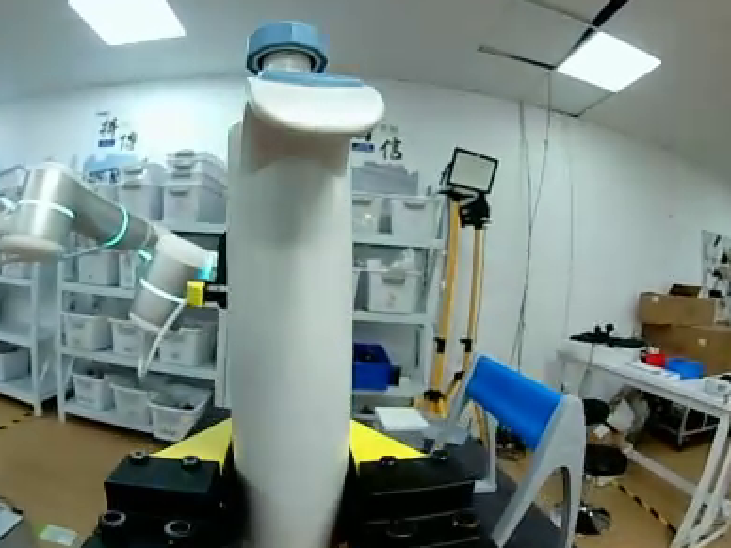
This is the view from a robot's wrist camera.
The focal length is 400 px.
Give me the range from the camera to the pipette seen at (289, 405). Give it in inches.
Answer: 3.3 in
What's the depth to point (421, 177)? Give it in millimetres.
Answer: 2763 mm
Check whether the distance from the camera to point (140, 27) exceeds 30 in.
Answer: Yes
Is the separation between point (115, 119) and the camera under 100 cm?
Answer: No
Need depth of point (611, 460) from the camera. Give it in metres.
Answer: 1.546 m
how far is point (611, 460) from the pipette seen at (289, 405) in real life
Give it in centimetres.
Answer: 213.3 cm
